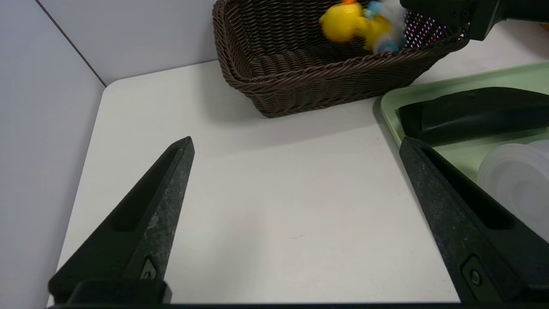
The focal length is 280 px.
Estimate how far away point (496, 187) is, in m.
0.272
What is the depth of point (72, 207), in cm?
37.2
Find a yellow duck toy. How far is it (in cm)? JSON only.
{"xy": [349, 22], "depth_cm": 38.3}
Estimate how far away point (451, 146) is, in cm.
34.6
